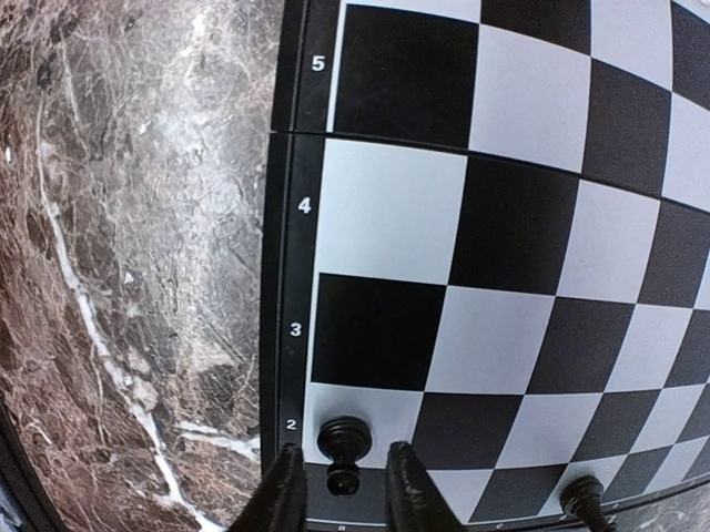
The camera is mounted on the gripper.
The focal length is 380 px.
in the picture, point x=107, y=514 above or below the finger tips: Below.
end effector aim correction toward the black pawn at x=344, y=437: 0.1cm left, then 0.3cm up.
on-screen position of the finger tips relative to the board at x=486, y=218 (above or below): Below.
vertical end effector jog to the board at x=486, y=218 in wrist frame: 6.1cm up.
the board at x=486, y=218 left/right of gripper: Right.
